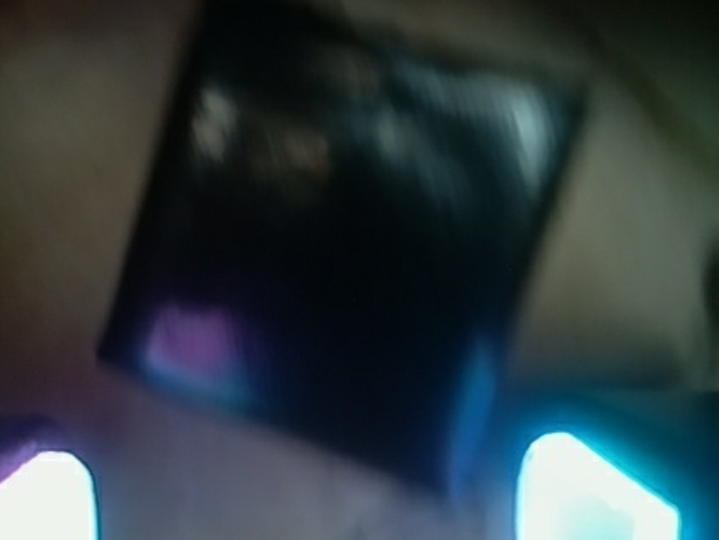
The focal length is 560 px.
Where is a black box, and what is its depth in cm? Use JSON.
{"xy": [350, 270], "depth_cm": 8.3}
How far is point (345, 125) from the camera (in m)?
0.082
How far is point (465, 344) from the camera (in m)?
0.082
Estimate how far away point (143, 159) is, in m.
0.085
